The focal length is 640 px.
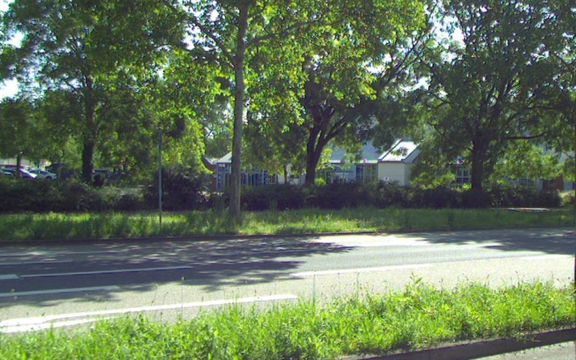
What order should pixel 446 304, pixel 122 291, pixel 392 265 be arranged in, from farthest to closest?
1. pixel 392 265
2. pixel 122 291
3. pixel 446 304

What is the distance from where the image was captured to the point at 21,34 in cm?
2950

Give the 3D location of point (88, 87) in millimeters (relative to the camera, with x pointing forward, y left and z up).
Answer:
(28816, 8997, 3991)

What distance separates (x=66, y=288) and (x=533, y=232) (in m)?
16.9

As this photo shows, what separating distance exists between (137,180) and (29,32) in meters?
9.02

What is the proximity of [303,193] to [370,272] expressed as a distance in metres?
21.1

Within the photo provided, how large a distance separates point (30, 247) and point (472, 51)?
26.0m

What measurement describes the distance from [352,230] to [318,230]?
1.23 m

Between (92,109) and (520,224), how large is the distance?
2019 cm

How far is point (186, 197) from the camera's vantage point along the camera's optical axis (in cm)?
2930

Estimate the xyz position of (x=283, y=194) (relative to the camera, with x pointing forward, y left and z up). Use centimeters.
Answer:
(3114, 25, -68)

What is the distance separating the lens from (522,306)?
6951 mm

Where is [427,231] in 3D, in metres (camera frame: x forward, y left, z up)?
(21.78, -4.72, -1.68)

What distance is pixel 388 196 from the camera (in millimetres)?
34764

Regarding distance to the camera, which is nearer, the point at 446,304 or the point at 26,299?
the point at 446,304

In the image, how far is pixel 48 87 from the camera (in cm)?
3191

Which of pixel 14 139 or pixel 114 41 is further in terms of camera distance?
pixel 14 139

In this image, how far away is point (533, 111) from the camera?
133 feet

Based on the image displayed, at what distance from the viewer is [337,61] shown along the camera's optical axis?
22.9 metres

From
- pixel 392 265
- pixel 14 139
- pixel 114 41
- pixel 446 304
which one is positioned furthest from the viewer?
pixel 14 139

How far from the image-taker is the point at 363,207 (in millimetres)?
27982

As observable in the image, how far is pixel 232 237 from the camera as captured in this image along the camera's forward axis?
18494mm

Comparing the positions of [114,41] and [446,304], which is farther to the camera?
[114,41]
